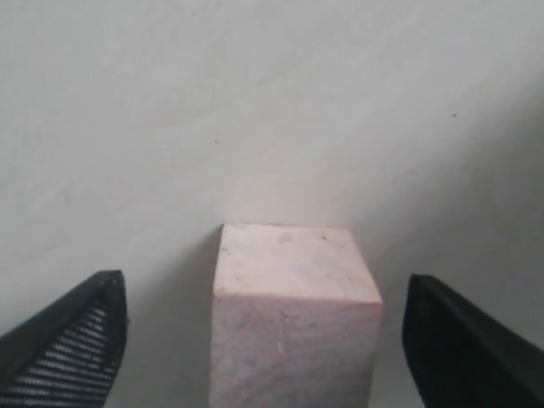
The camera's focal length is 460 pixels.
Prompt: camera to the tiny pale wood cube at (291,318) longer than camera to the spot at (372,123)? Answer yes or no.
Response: No.

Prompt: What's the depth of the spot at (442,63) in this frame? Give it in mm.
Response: Estimated at 121 mm.

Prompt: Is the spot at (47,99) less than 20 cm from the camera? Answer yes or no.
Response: Yes.

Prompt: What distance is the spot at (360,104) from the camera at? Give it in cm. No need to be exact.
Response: It's 12 cm away.

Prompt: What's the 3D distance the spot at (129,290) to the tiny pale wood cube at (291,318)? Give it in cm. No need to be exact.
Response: 6 cm

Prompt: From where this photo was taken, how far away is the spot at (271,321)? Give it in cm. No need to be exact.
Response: I'd estimate 10 cm.

